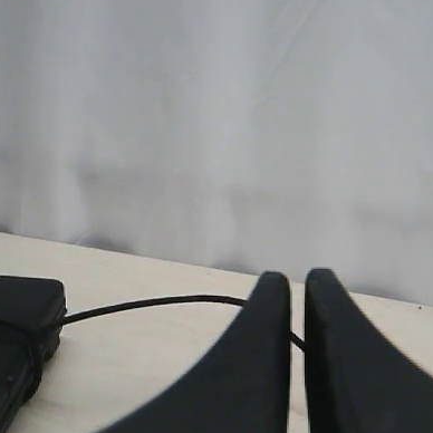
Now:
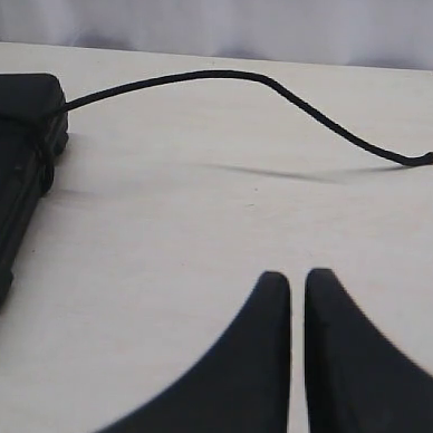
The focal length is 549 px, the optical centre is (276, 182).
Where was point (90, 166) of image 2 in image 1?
[75, 375]
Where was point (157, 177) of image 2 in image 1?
[140, 394]
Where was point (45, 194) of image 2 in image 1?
[25, 403]
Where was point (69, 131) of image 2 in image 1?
[61, 334]
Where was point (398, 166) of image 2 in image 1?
hidden
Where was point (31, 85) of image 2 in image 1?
[38, 292]
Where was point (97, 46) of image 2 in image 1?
[102, 246]
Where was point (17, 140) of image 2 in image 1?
[14, 348]
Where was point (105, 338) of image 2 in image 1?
out of view
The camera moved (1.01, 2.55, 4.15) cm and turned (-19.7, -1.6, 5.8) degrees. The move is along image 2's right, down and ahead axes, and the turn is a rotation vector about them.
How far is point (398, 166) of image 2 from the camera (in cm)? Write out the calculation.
In image 1: hidden, so can't triangulate
Depth ≈ 51.2 cm
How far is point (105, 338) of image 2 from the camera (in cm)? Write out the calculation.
In image 1: out of view, so can't triangulate
Depth ≈ 33.9 cm
